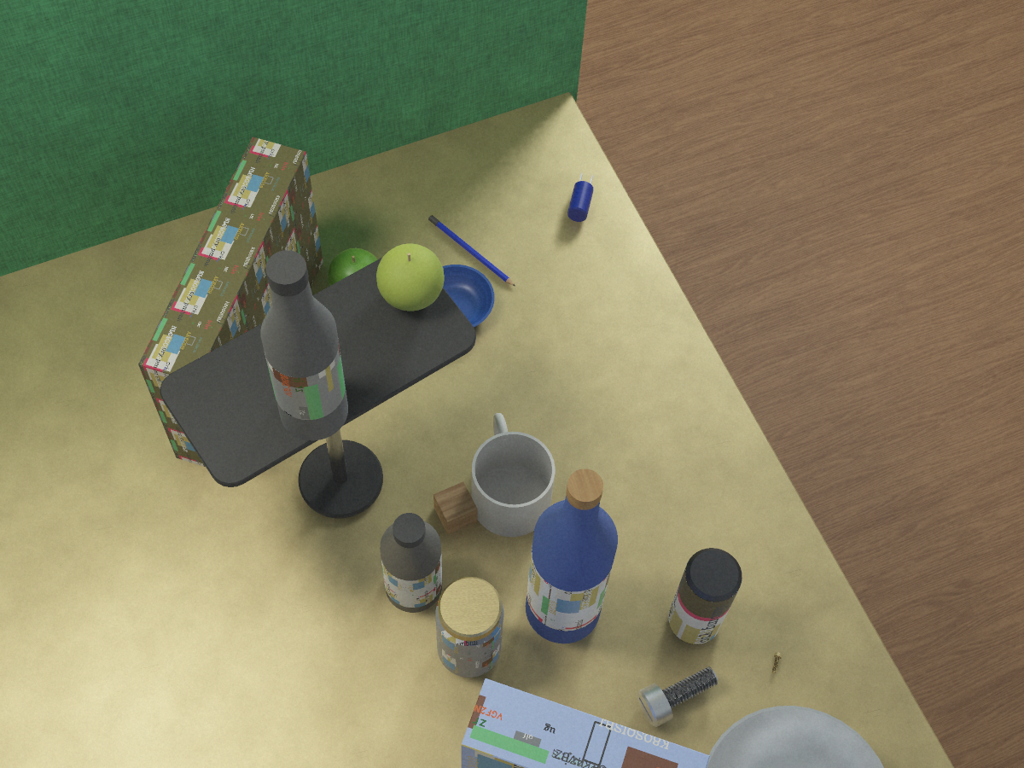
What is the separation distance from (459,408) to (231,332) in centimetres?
28.2

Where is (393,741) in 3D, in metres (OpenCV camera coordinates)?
(-0.114, 0.345, 1.397)

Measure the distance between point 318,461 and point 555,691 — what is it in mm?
346

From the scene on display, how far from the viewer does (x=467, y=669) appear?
1.40 metres

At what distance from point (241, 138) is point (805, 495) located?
134.3 centimetres

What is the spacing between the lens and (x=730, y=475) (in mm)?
1541

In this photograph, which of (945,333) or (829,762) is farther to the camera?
(945,333)

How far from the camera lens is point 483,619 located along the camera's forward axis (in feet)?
4.36

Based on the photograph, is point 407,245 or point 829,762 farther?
point 829,762

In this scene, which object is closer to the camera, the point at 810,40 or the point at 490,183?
the point at 490,183

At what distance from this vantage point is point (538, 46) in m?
1.68

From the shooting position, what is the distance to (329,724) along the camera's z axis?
140.3 centimetres

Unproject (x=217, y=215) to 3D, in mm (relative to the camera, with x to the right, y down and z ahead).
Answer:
(-291, -166, 1430)

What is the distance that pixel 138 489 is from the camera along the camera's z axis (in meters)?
1.51

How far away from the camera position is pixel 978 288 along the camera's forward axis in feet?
9.11

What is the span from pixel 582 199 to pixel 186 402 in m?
0.59

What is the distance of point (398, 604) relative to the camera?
1449 millimetres

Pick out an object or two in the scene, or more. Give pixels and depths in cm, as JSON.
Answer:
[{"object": "mug", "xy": [511, 480], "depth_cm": 152.6}, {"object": "bottle", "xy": [411, 563], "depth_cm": 135.8}]
